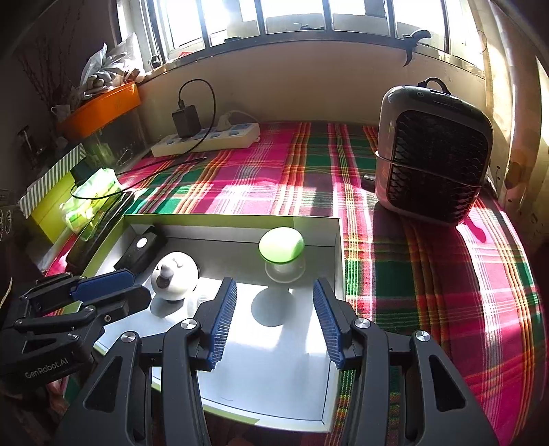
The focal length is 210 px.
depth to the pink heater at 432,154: 13 cm.
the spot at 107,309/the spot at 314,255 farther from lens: The spot at 314,255.
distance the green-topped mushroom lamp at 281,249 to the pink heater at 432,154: 15 cm.
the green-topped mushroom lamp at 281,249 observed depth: 15 cm.
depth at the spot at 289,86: 38 cm.
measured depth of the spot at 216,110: 45 cm.
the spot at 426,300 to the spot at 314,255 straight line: 11 cm.
